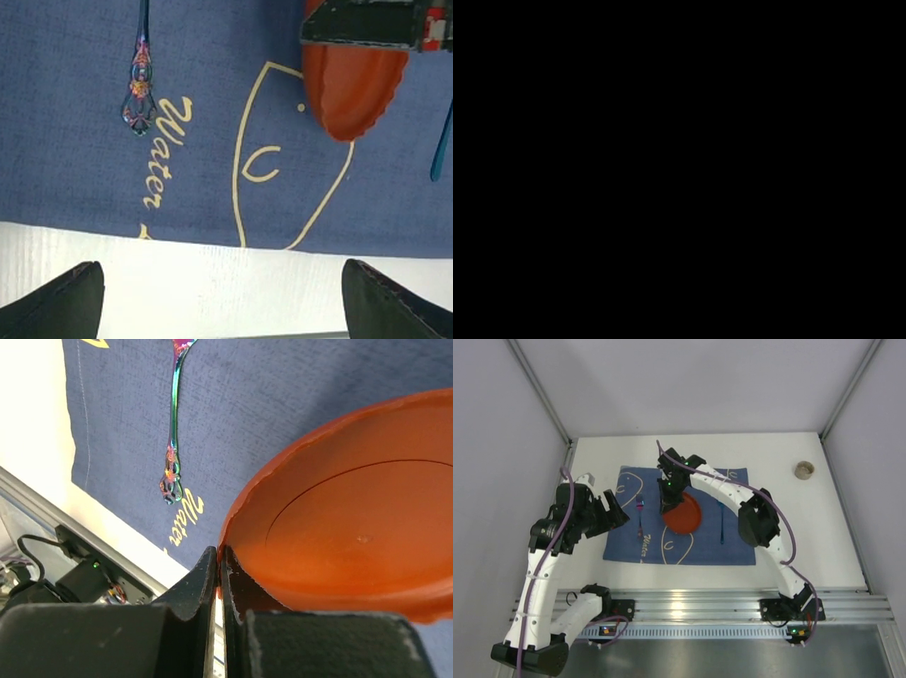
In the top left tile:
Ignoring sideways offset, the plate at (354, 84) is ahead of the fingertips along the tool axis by 0.23 m.
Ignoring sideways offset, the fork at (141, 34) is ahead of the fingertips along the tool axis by 0.23 m.
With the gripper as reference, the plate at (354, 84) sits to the right.
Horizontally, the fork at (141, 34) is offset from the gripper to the left.
